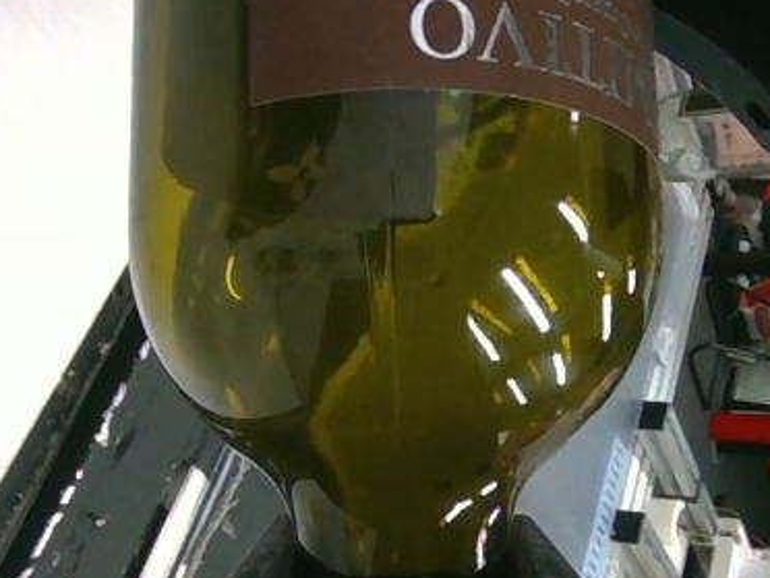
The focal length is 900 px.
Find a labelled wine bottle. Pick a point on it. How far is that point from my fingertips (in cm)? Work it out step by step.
Where the fingertips would meet: at (408, 523), depth ≈ 14.9 cm
Labelled wine bottle: at (396, 181), depth ≈ 9.8 cm
Forward = object depth - fingertip depth = 9.8 - 14.9 = -5.1 cm
Right of the fingertips ≈ -0.1 cm
Down from the fingertips ≈ -4.4 cm
Straight-line distance = √(forward² + right² + down²) = √((-5.1)² + (-0.1)² + (-4.4)²) = 6.7 cm
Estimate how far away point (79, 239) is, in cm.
31.5
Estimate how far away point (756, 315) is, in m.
4.431
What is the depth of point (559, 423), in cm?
11.2
